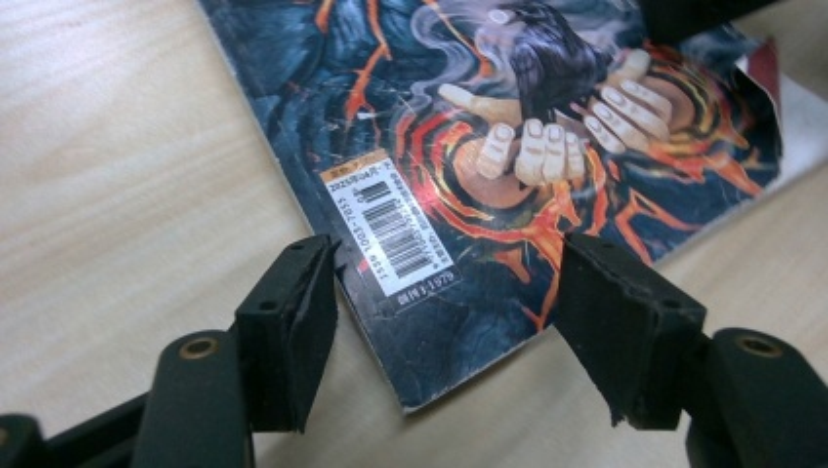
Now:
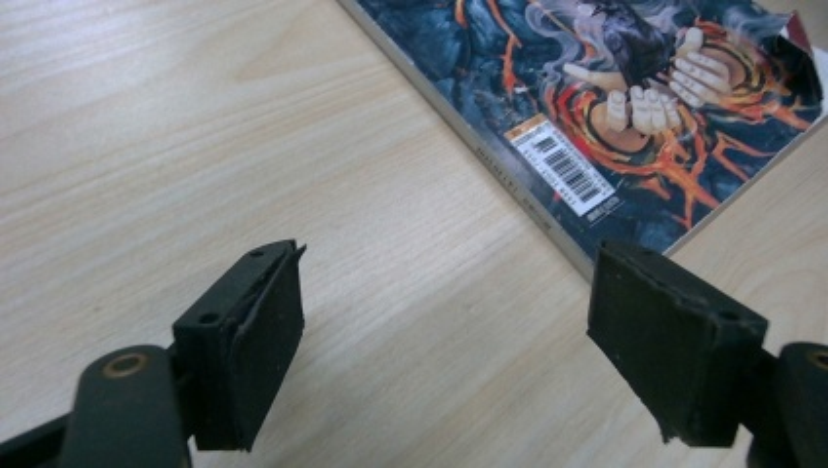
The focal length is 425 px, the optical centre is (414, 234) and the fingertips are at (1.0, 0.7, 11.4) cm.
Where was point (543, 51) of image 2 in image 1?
[419, 67]
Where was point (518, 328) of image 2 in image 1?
out of view
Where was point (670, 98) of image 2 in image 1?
[580, 138]
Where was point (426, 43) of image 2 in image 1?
[262, 49]
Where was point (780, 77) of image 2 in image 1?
[739, 121]
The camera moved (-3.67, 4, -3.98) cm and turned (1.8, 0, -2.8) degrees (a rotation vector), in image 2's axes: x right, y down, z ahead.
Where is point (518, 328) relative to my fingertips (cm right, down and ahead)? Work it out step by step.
Match in image 1: out of view, so can't triangulate
Depth by eye ≈ 12.9 cm
Right of the camera = (x − centre x) × depth / focal length = (518 − 414) × 12.9 / 425 = 3.2 cm
Down from the camera = (y − centre y) × depth / focal length = (328 − 234) × 12.9 / 425 = 2.9 cm
Offset = (right, down, depth) − fingertips = (3.2, 2.9, 12.9) − (1.0, 0.7, 11.4) = (2.2, 2.2, 1.5) cm
Between the fingers? no
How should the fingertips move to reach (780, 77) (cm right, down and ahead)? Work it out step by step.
Match in image 1: (739, 121)
Lens distortion: small
Corrected for the turn = (739, 121) rotated by (-1.8, 0, 2.8) degrees = (741, 151)
Parallax in y = 151 − 77 = 74 px
Pixels from centre = 151 − 234 = -83 px
Depth = (focal length × move down − pixels from centre × move ahead) / parallax = (425 × 4 − (-83) × (-3.98)) / 74 = (1700 − 330.34) / 74 = 1369.66 / 74 = 18.5 cm
Right of the camera ≈ 16.1 cm
Down from the camera ≈ -6.9 cm
Offset = (right, down, depth) − fingertips = (16.1, -6.9, 18.5) − (1.0, 0.7, 11.4) = (15.1, -7.6, 7.1) cm
Between the fingers? no
